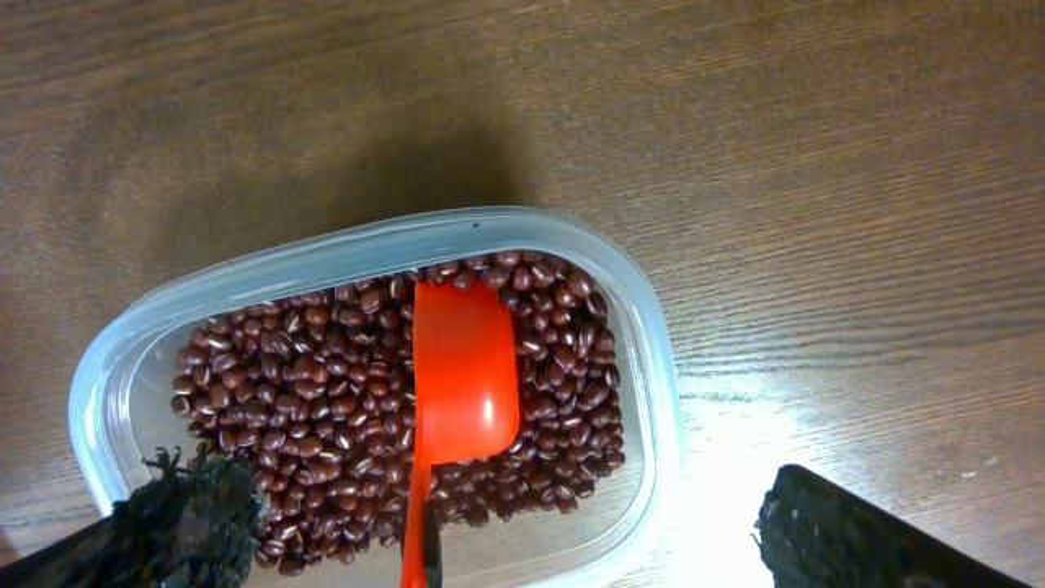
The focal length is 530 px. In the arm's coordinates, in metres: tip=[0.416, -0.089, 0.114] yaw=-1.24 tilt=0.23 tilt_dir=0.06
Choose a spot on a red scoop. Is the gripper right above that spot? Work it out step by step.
Red scoop: at (466, 384)
Going straight down, the gripper lands at: (505, 372)
Error right in the image ≈ -0.011 m
Error up in the image ≈ -0.001 m
Image right, in the arm's axes = (cos(yaw), sin(yaw)) = (cos(-1.24), sin(-1.24)) = (0.325, -0.946)
Image up, in the arm's axes = (-sin(yaw), cos(yaw)) = (0.946, 0.325)
Move = error right × image right + error up × image up = -0.011 × (0.325, -0.946) + (-0.001) × (0.946, 0.325) = (-0.005, 0.010) m
Goal = tip + move = (0.416, -0.089) + (-0.005, 0.010) = (0.411, -0.079) m
Length of the move = √((-0.005)² + 0.010²) = 0.011 m
Lined up (within 0.02 m)? 0.011 < 0.02, so yes
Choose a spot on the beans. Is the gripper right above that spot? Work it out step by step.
Beans: at (311, 407)
Going straight down, the gripper lands at: (505, 372)
Error right in the image ≈ -0.061 m
Error up in the image ≈ -0.016 m
Image right, in the arm's axes = (cos(yaw), sin(yaw)) = (cos(-1.24), sin(-1.24)) = (0.325, -0.946)
Image up, in the arm's axes = (-sin(yaw), cos(yaw)) = (0.946, 0.325)
Move = error right × image right + error up × image up = -0.061 × (0.325, -0.946) + (-0.016) × (0.946, 0.325) = (-0.035, 0.053) m
Goal = tip + move = (0.416, -0.089) + (-0.035, 0.053) = (0.381, -0.036) m
Length of the move = √((-0.035)² + 0.053²) = 0.064 m
Lined up (within 0.02 m)? 0.064 ≥ 0.02, so no
